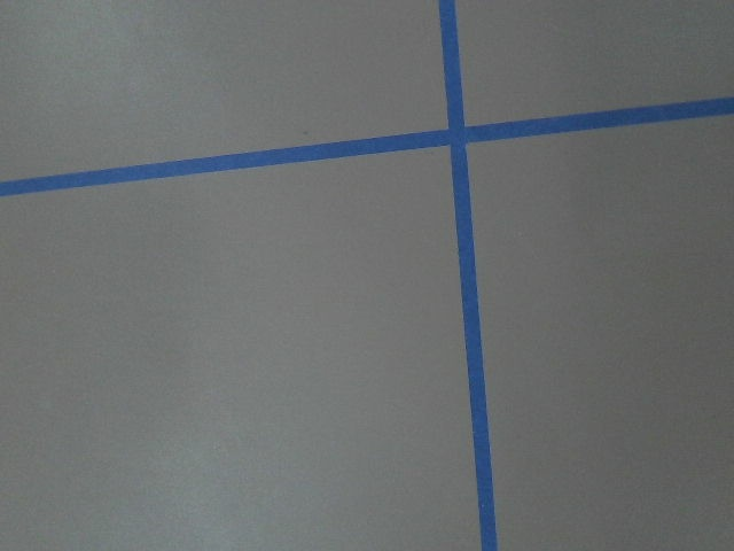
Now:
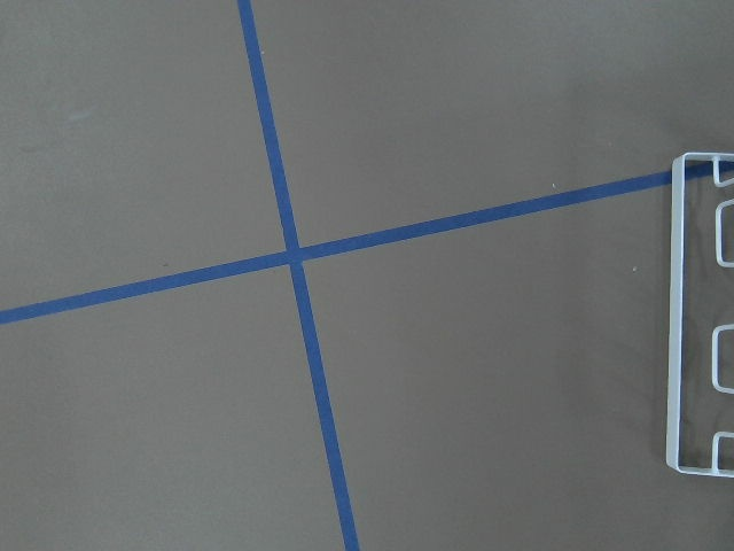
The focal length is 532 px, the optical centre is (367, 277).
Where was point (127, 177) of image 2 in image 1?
[270, 23]
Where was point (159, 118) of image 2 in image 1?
out of view
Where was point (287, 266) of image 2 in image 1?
[447, 147]
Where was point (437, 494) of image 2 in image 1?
[592, 433]
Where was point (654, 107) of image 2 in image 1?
out of view
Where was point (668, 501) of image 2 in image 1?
out of view
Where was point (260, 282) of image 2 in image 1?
[413, 164]
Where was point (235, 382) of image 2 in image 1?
[372, 277]
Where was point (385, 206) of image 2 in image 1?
[580, 83]
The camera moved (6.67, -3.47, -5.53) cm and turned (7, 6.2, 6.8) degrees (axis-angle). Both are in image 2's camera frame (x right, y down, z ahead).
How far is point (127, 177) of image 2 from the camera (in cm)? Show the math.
Same point in image 1: (270, 23)
Lens distortion: small
With the camera's turn undone = (270, 23) rotated by (-7, -6.2, -6.8) degrees = (190, 109)
Shift in y = 109 − 177 = -68 px
Pixels from centre = 109 − 277 = -168 px
Depth = (focal length × move down − pixels from centre × move ahead) / shift = (532 × (-3.47) − (-168) × (-5.53)) / (-68) = (-1846.04 − 929.04) / (-68) = -2775.08 / (-68) = 40.8 cm
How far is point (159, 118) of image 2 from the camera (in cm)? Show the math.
Same point in image 1: out of view, so can't triangulate
Estimated depth ≈ 41.0 cm
